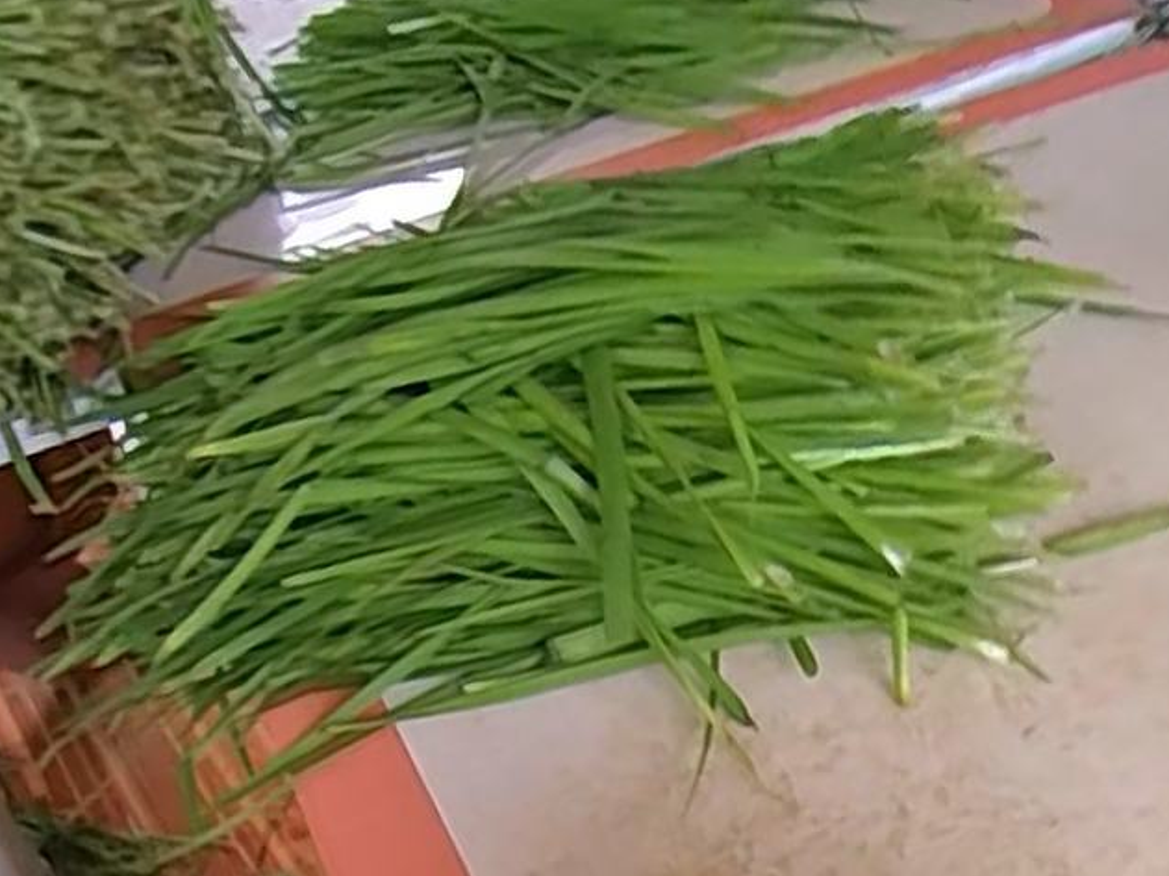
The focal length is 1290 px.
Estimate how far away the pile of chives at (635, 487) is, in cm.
41.7
